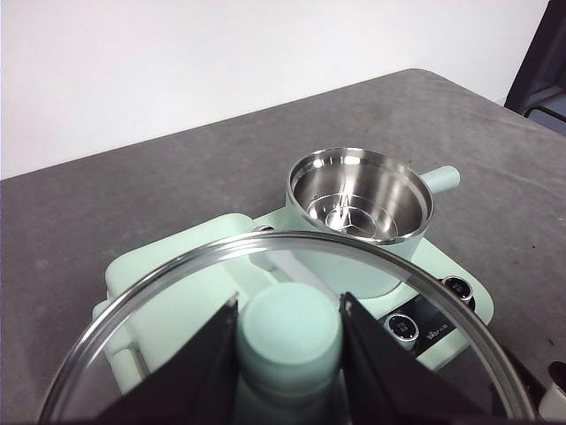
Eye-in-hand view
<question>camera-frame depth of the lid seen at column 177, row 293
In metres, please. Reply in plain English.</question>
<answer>The range from the camera to the lid seen at column 177, row 293 is 0.379 m.</answer>
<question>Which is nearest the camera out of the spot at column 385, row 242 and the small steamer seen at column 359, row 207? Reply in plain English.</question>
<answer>Of the spot at column 385, row 242 and the small steamer seen at column 359, row 207, the camera is closer to the spot at column 385, row 242.</answer>
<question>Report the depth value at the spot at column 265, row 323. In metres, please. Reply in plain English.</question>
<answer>Relative to the camera, the spot at column 265, row 323 sits at a depth of 0.106 m.</answer>
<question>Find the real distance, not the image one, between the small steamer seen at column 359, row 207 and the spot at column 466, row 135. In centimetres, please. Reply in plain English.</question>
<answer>The direct distance between the small steamer seen at column 359, row 207 and the spot at column 466, row 135 works out to 46.0 cm.</answer>
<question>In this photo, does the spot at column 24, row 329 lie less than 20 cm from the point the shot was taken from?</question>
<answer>No.</answer>
